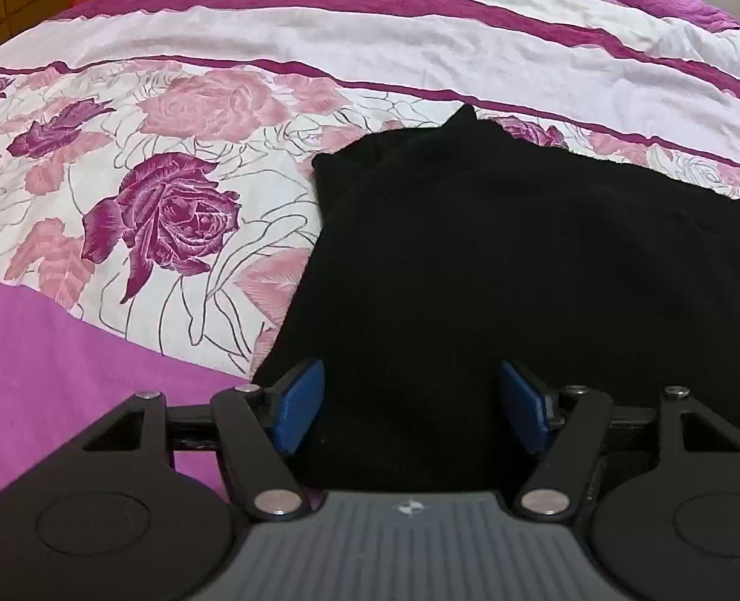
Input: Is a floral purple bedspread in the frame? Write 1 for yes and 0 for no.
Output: 1
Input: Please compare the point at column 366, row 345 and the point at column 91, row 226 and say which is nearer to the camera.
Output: The point at column 366, row 345
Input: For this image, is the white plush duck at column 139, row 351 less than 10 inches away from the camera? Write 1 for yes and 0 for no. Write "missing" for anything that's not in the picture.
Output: missing
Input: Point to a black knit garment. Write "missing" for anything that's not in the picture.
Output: column 535, row 269
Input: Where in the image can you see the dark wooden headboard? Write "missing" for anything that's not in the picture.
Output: missing
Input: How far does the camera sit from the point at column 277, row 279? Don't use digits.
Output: Eight inches
